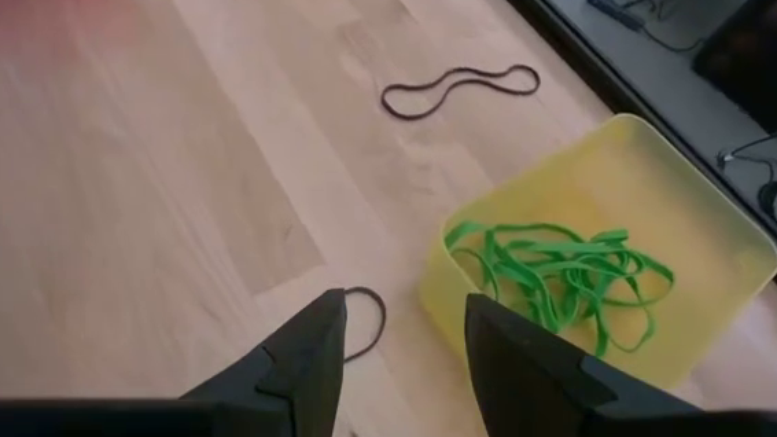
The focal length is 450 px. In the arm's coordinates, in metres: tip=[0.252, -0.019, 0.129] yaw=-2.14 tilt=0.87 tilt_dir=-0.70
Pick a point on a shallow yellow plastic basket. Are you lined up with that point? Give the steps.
Shallow yellow plastic basket: pixel (619, 182)
Going straight down, the gripper lands at: (348, 397)
Error right in the picture: about 0.194 m
Error up in the picture: about 0.151 m
Picture right, in the arm's axes = (cos(yaw), sin(yaw)) = (cos(-2.14), sin(-2.14)) = (-0.539, -0.842)
Picture up, in the arm's axes = (-sin(yaw), cos(yaw)) = (0.842, -0.539)
Move = error right * picture right + error up * picture up = 0.194 * (-0.539, -0.842) + 0.151 * (0.842, -0.539) = (0.023, -0.245) m
Target = tip + move = (0.252, -0.019) + (0.023, -0.245) = (0.275, -0.264) m
Distance to move = sqrt(0.023^2 + (-0.245)^2) = 0.246 m
Lined up (within 0.02 m)? 0.246 >= 0.02, so no
